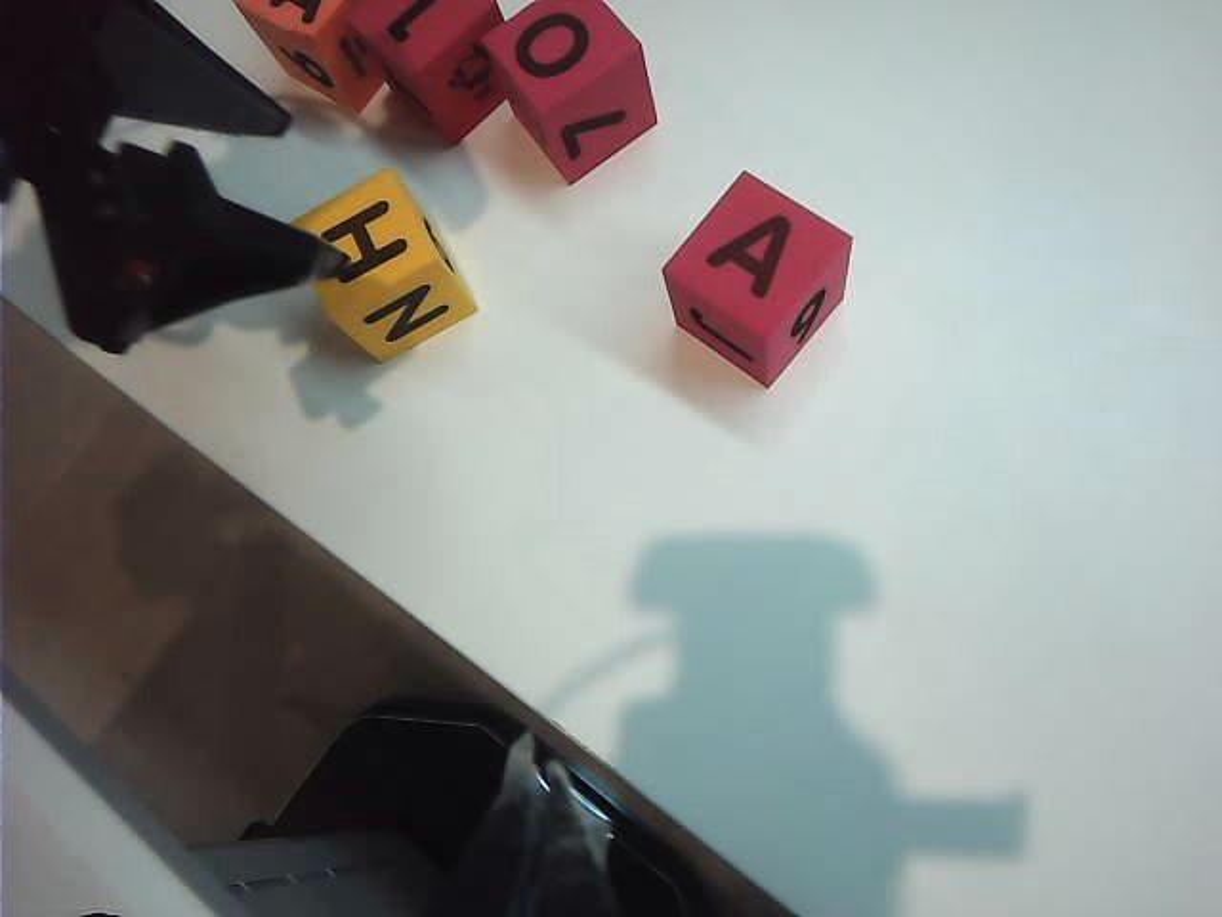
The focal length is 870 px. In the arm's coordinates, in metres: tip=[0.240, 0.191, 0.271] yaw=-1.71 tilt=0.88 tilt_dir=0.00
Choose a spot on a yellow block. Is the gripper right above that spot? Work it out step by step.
Yellow block: at (396, 295)
Going straight down, the gripper lands at: (711, 763)
Gap right in the image ≈ -0.122 m
Gap up in the image ≈ 0.176 m
Image right, in the arm's axes = (cos(yaw), sin(yaw)) = (cos(-1.71), sin(-1.71)) = (-0.139, -0.990)
Image up, in the arm's axes = (-sin(yaw), cos(yaw)) = (0.990, -0.139)
Move = gap right · image right + gap up · image up = -0.122 · (-0.139, -0.990) + 0.176 · (0.990, -0.139) = (0.191, 0.096) m
Goal = tip + move = (0.240, 0.191) + (0.191, 0.096) = (0.431, 0.287) m
Length of the move = √(0.191² + 0.096²) = 0.214 m
Lined up (within 0.02 m)? 0.214 ≥ 0.02, so no
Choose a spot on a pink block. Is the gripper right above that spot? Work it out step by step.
Pink block: at (757, 277)
Going straight down, the gripper lands at: (711, 763)
Gap right in the image ≈ 0.023 m
Gap up in the image ≈ 0.169 m
Image right, in the arm's axes = (cos(yaw), sin(yaw)) = (cos(-1.71), sin(-1.71)) = (-0.139, -0.990)
Image up, in the arm's axes = (-sin(yaw), cos(yaw)) = (0.990, -0.139)
Move = gap right · image right + gap up · image up = 0.023 · (-0.139, -0.990) + 0.169 · (0.990, -0.139) = (0.164, -0.046) m
Goal = tip + move = (0.240, 0.191) + (0.164, -0.046) = (0.404, 0.145) m
Length of the move = √(0.164² + (-0.046)²) = 0.170 m
Lined up (within 0.02 m)? 0.170 ≥ 0.02, so no
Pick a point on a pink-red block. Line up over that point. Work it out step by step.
Pink-red block: at (426, 39)
Going straight down, the gripper lands at: (711, 763)
Gap right in the image ≈ -0.114 m
Gap up in the image ≈ 0.290 m
Image right, in the arm's axes = (cos(yaw), sin(yaw)) = (cos(-1.71), sin(-1.71)) = (-0.139, -0.990)
Image up, in the arm's axes = (-sin(yaw), cos(yaw)) = (0.990, -0.139)
Move = gap right · image right + gap up · image up = -0.114 · (-0.139, -0.990) + 0.290 · (0.990, -0.139) = (0.303, 0.073) m
Goal = tip + move = (0.240, 0.191) + (0.303, 0.073) = (0.543, 0.264) m
Length of the move = √(0.303² + 0.073²) = 0.312 m
Lined up before the move (within 0.02 m)? 0.312 ≥ 0.02, so no
